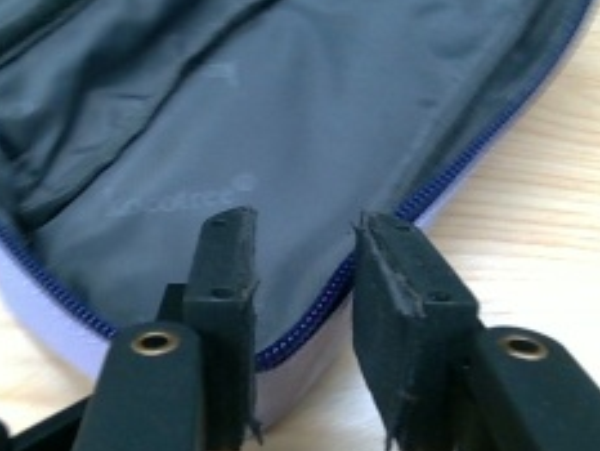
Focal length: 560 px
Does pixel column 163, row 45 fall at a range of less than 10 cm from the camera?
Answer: no
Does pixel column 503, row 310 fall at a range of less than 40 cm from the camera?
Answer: yes
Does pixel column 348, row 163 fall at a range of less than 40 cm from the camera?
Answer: yes
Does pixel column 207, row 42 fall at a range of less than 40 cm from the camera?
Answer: yes
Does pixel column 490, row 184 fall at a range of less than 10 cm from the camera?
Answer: no
